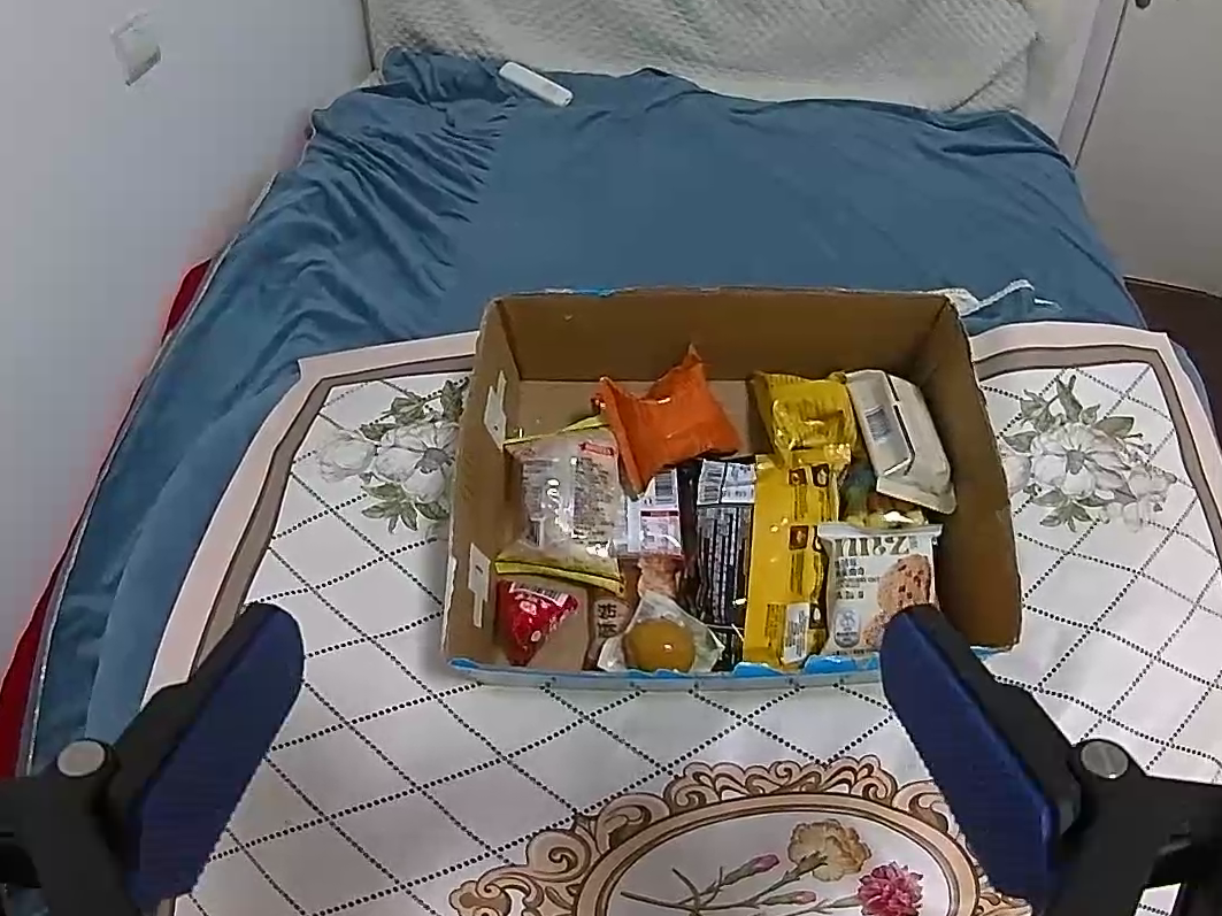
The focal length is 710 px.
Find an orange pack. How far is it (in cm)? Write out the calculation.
Pixel: (671, 415)
Opposite edges: (613, 437), (715, 395)
Apparent span = sqrt((715 - 613)^2 + (437 - 395)^2) = 110 px
True span ≈ 7.9 cm
Distance = focal length * true span / apparent span = 710 * 7.9 / 110 = 51.0 cm
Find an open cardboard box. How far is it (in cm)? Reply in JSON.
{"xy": [988, 472], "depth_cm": 40.9}
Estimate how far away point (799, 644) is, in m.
0.420
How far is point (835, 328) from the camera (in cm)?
49.8
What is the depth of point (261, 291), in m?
0.944
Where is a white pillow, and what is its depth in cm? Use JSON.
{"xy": [700, 1], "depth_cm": 130.1}
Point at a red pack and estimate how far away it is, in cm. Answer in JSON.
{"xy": [533, 616], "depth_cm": 43.8}
